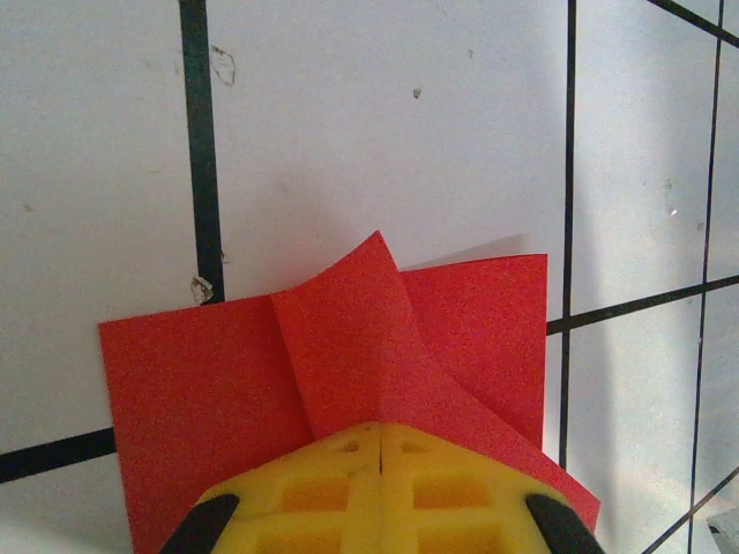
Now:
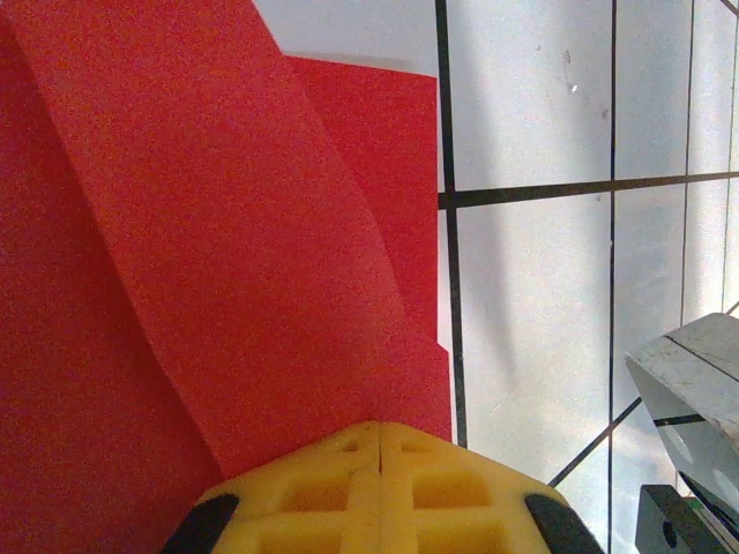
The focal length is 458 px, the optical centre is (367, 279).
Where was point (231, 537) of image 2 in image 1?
on the gripper
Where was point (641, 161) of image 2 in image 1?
[732, 261]
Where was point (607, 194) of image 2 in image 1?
[699, 296]
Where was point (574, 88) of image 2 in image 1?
[673, 212]
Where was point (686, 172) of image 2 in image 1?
out of view
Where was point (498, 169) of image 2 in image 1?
[605, 292]
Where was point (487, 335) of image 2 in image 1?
[588, 431]
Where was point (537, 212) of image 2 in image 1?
[635, 323]
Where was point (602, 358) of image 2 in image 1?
[686, 446]
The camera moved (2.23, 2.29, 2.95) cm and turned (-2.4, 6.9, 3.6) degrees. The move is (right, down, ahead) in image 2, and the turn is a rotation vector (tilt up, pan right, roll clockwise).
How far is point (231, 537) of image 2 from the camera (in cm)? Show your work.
Match in image 1: it moves with the camera, so can't triangulate
Depth by eye ≈ 5.5 cm
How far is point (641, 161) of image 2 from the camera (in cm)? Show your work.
Match in image 1: (732, 261)
Lens distortion: small
Without the rotation = (732, 261) rotated by (2.4, -6.9, -3.6) degrees = (648, 225)
Parallax in y = 225 − 161 = 64 px
Pixels from centre = 225 − 279 = -54 px
Depth = (focal length × move down − pixels from centre × move ahead) ÷ parallax = (458 × 2.29 − (-54) × 2.95) ÷ 64 = (1048.82 − (-159.3)) ÷ 64 = 1208.12 ÷ 64 = 18.9 cm
